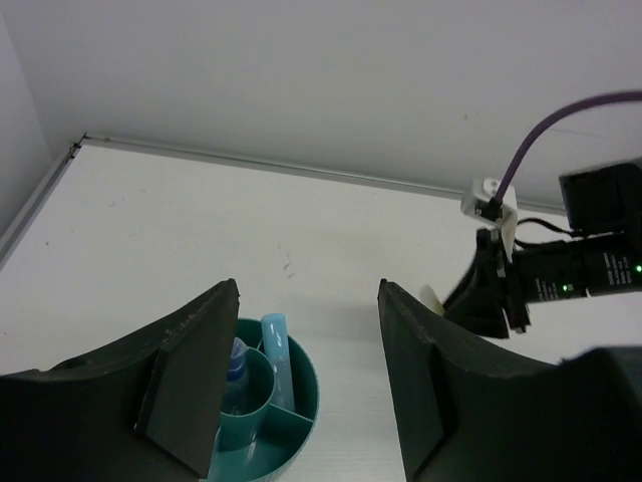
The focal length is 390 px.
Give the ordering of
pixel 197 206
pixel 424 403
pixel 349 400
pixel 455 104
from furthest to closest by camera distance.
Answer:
pixel 455 104 > pixel 197 206 > pixel 349 400 > pixel 424 403

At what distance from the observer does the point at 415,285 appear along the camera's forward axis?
0.59 meters

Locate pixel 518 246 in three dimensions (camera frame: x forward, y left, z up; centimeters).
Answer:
(37.8, -18.7, -0.5)

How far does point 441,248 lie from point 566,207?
1.029 feet

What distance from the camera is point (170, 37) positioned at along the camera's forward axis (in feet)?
1.91

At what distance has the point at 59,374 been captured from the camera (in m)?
0.06

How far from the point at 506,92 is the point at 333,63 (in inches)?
12.23

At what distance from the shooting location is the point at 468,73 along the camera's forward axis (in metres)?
0.66

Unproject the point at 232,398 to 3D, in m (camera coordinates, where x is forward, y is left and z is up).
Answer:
(0.329, 0.078, -0.131)

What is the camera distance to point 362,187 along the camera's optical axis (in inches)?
28.36

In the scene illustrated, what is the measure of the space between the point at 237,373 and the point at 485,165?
26.58 inches

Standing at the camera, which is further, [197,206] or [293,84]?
[293,84]

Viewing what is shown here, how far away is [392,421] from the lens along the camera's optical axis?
1.461 feet

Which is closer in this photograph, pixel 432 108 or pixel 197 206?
pixel 197 206

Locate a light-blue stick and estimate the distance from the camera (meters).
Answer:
[276, 356], 0.367 meters

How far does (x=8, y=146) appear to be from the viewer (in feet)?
1.92

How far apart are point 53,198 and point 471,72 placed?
679 millimetres

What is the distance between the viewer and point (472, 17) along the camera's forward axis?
1.942ft
